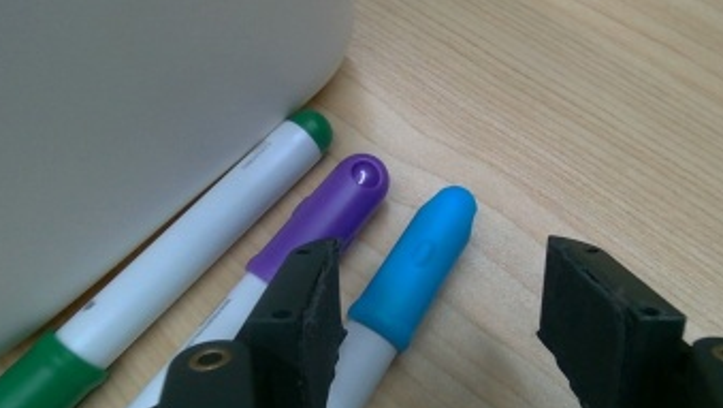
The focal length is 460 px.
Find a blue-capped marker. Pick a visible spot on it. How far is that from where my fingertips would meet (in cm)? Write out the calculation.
Where the fingertips would meet: at (438, 274), depth ≈ 11.2 cm
Blue-capped marker: at (389, 308), depth ≈ 10.9 cm
Ahead = object depth - fingertip depth = 10.9 - 11.2 = -0.3 cm
Right of the fingertips ≈ -1.2 cm
Down from the fingertips ≈ 0.8 cm
Distance = √(ahead² + right² + down²) = √((-0.3)² + (-1.2)² + 0.8²) = 1.5 cm
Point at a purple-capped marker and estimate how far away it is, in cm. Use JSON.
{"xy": [331, 212], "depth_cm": 12.1}
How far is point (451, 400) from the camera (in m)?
0.115
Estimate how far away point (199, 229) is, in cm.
11.9
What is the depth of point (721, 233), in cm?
13.6
